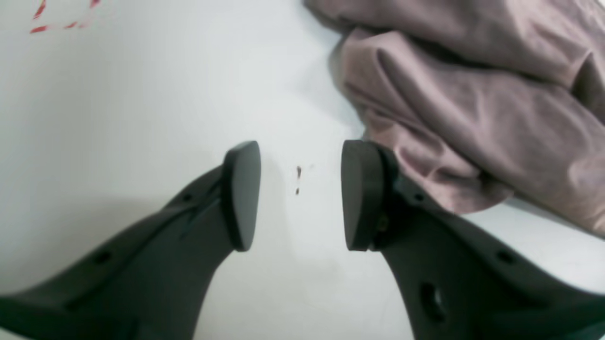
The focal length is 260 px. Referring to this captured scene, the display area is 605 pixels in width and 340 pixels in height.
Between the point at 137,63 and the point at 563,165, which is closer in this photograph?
the point at 563,165

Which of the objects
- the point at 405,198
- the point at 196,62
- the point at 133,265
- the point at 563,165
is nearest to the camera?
the point at 133,265

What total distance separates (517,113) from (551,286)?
7.75 inches

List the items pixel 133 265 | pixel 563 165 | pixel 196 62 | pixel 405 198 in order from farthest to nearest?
pixel 196 62 → pixel 563 165 → pixel 405 198 → pixel 133 265

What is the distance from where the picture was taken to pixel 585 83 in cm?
19.3

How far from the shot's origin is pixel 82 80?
0.776 feet

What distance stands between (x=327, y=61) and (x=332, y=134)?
82 mm

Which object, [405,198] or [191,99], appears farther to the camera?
[191,99]

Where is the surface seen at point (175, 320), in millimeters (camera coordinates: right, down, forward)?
(-36, 40, 69)

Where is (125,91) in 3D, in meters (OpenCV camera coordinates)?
(-0.165, -0.074, 0.231)

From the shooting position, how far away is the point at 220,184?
0.286 ft

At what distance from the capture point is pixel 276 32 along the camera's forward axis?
25.8 cm

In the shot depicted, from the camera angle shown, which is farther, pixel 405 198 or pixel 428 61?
pixel 428 61

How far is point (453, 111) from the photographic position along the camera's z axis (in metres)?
0.19

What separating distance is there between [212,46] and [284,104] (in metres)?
0.10

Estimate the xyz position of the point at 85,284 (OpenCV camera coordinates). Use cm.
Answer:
(-4.3, 2.2, 4.9)

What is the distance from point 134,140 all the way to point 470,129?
0.868 ft

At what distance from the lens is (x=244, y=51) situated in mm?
249

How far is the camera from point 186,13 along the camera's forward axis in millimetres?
269

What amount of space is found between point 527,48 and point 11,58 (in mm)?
464

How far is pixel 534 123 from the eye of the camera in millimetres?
191

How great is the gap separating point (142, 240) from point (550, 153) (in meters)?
0.25

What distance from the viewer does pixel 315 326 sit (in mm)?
159
